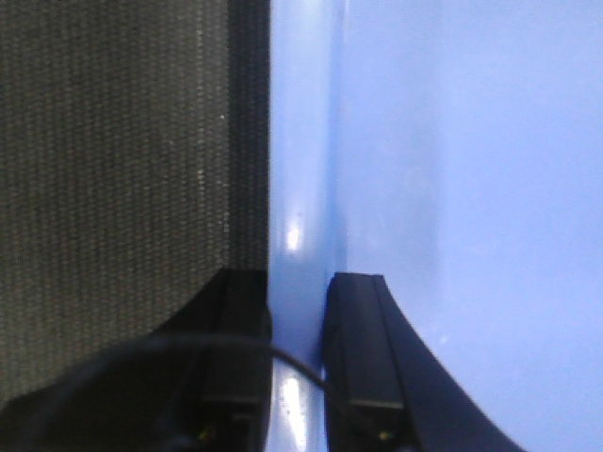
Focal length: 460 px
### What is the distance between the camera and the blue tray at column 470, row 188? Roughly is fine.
13 centimeters.

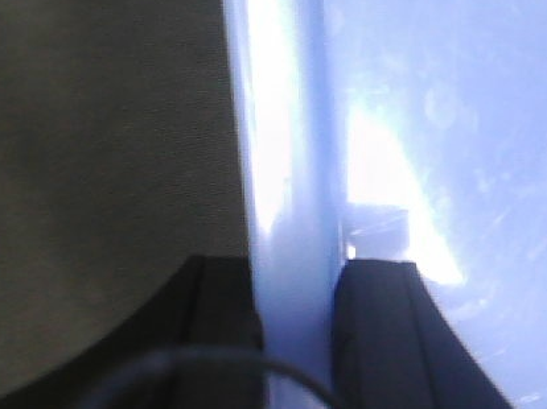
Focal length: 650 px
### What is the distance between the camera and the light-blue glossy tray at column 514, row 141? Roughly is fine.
14 centimeters.

